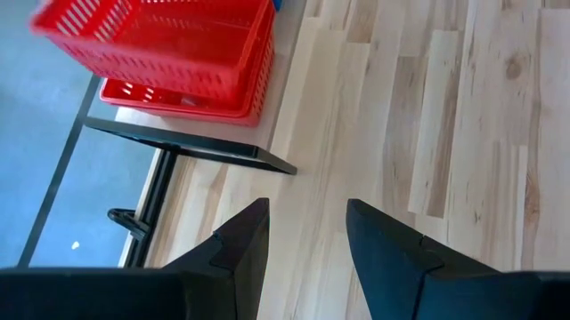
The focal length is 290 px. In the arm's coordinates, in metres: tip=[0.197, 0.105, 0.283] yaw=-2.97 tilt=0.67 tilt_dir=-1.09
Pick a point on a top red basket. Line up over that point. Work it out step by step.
Top red basket: pixel (141, 31)
Where the gripper would land: (348, 237)
Offset right in the image ≈ -0.192 m
Offset up in the image ≈ 0.204 m
Image right, in the arm's axes = (cos(yaw), sin(yaw)) = (cos(-2.97), sin(-2.97)) = (-0.985, -0.171)
Image up, in the arm's axes = (-sin(yaw), cos(yaw)) = (0.171, -0.985)
Move = offset right × image right + offset up × image up = -0.192 × (-0.985, -0.171) + 0.204 × (0.171, -0.985) = (0.224, -0.168) m
Target = tip + move = (0.197, 0.105) + (0.224, -0.168) = (0.421, -0.063) m
Length of the move = √(0.224² + (-0.168)²) = 0.280 m
Already lined up (within 0.02 m)? 0.280 ≥ 0.02, so no
